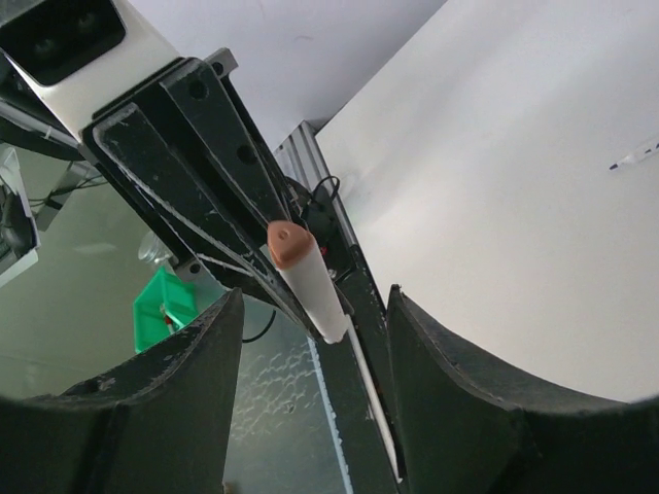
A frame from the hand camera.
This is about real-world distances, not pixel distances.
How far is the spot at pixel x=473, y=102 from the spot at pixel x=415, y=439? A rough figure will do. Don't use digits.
fifty-nine centimetres
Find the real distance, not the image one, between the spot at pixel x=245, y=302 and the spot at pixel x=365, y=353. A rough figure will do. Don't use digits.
thirty centimetres
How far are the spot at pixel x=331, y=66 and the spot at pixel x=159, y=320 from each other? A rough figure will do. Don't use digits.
sixty-four centimetres
